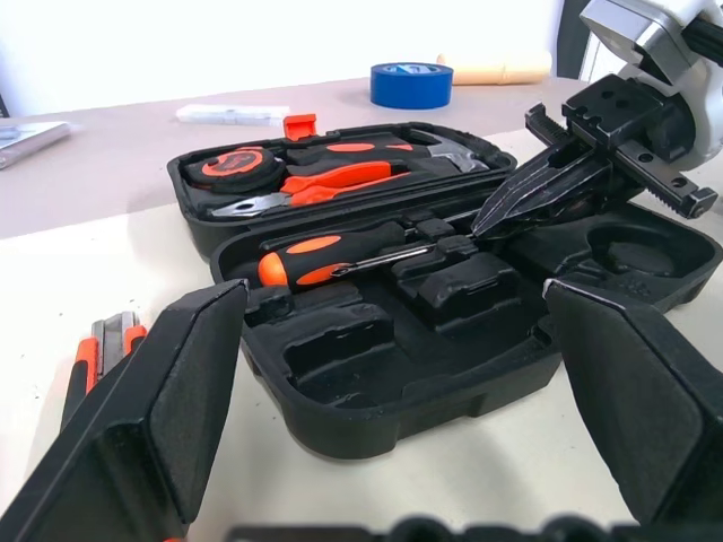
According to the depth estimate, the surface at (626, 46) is 186 mm from the camera.
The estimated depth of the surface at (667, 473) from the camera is 64 mm.
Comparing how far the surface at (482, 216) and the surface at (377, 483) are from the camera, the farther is the surface at (482, 216).
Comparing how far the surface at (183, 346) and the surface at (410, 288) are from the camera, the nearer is the surface at (183, 346).
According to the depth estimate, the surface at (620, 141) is 206 mm from the camera.
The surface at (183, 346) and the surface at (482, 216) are 196 mm apart.
